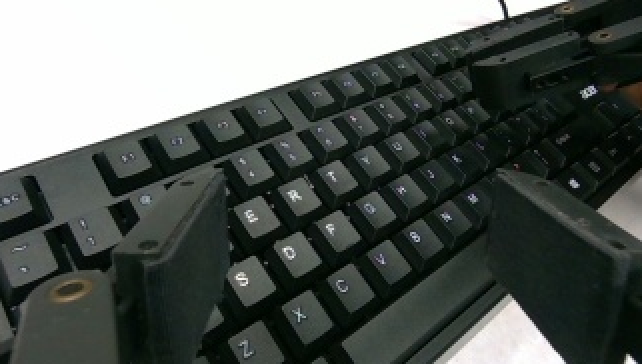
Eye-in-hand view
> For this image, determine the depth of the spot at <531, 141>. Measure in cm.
Looks like 22.6 cm.
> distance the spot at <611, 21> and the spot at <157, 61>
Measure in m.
I get 0.205 m.
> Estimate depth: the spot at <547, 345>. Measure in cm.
18.0 cm.
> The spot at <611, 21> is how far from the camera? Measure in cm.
I'd estimate 17.5 cm.
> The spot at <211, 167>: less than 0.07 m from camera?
No
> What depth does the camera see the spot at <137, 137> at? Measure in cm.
The spot at <137, 137> sits about 16.2 cm away.
